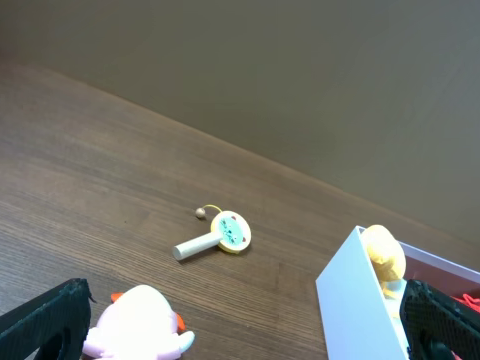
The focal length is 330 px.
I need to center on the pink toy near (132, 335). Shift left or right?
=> left
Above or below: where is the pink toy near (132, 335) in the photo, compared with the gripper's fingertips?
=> below
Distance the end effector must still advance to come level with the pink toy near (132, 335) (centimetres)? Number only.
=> 7.1
